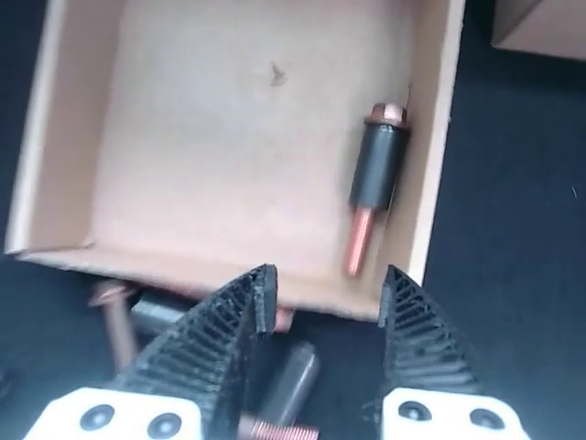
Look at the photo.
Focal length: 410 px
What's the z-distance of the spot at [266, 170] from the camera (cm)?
18 centimeters.
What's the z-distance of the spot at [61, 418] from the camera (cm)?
7 centimeters.
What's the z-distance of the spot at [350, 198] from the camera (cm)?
18 centimeters.
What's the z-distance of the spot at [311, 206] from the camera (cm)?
18 centimeters.
